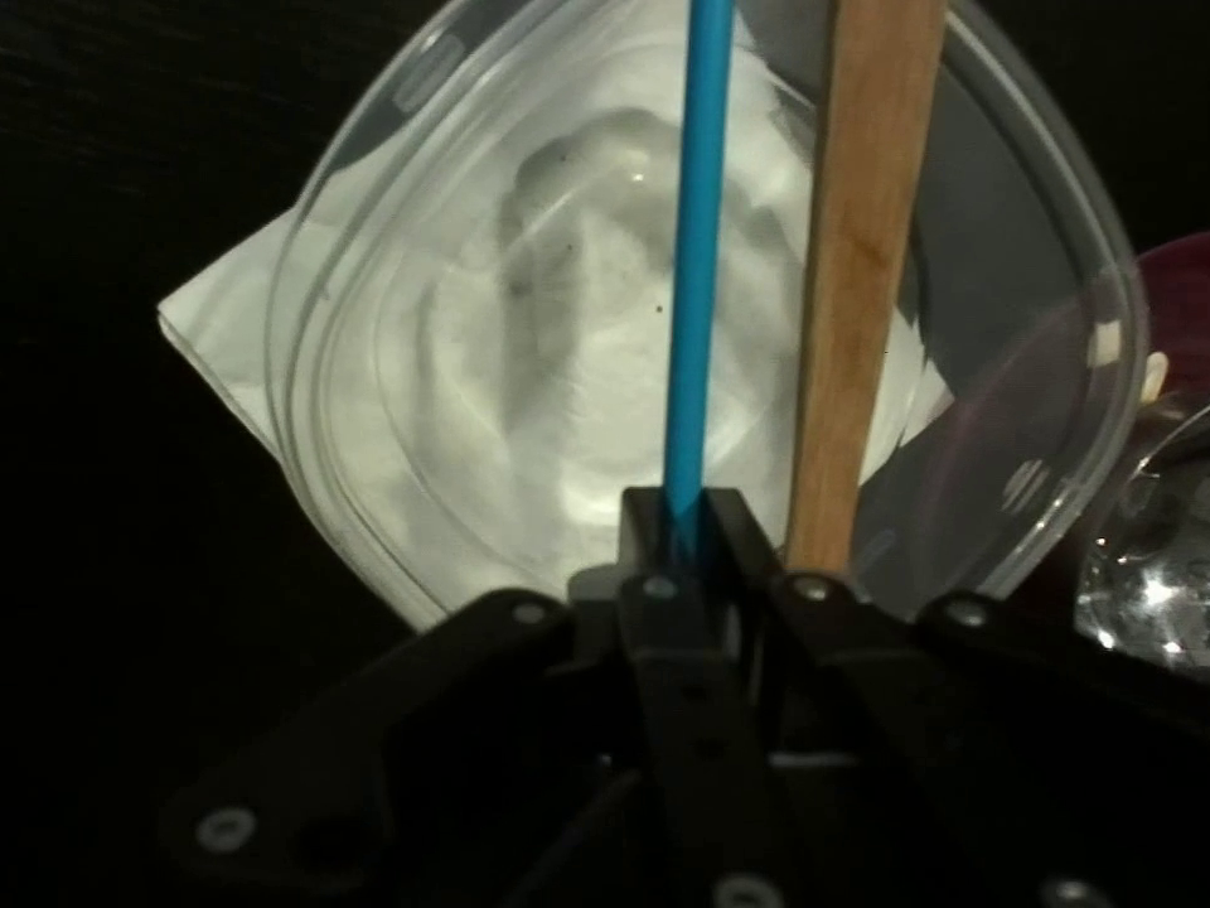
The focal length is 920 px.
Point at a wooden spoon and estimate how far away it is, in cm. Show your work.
Location: (846, 244)
Edge pixels: (807, 278), (898, 288)
Apparent size = √((898 - 807)² + (288 - 278)²) = 92 px
True size ≈ 1.7 cm
Distance = focal length · true size / apparent size = 920 · 1.7 / 92 = 17.0 cm
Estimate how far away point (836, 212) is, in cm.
16.1
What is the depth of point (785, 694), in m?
0.122
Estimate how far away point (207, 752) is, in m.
0.287
